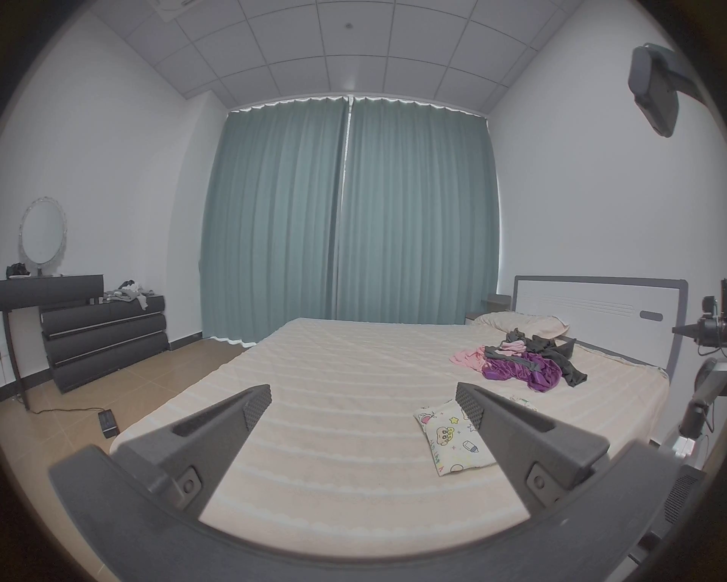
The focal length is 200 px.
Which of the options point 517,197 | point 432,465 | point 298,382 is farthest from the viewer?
point 517,197

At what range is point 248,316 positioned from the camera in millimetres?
1934

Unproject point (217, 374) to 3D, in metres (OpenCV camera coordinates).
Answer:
(-0.521, 0.298, 0.569)

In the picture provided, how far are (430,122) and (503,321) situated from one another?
2241 millimetres

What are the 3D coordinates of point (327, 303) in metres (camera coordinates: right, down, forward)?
(-0.350, 0.121, 1.894)

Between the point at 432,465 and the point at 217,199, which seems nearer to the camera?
the point at 432,465

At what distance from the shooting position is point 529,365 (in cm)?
62.3

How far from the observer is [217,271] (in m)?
1.860

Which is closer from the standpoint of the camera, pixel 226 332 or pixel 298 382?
pixel 298 382

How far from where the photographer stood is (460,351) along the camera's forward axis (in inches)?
34.29

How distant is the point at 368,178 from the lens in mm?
1798

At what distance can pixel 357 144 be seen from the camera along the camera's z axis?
176.6 centimetres

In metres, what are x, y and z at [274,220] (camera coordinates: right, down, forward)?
(-0.899, -0.720, 1.827)

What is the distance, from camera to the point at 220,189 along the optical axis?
1769 mm

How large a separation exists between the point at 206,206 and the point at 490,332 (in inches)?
120.89

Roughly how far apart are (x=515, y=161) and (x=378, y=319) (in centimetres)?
218.6

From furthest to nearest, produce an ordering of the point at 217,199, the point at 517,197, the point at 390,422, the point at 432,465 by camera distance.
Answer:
the point at 217,199 → the point at 517,197 → the point at 390,422 → the point at 432,465

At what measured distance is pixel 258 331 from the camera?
1.956 metres

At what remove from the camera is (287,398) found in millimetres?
511

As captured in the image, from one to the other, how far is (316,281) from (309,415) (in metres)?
1.535

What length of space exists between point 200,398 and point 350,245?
165.1 centimetres

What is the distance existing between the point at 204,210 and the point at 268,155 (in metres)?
0.970
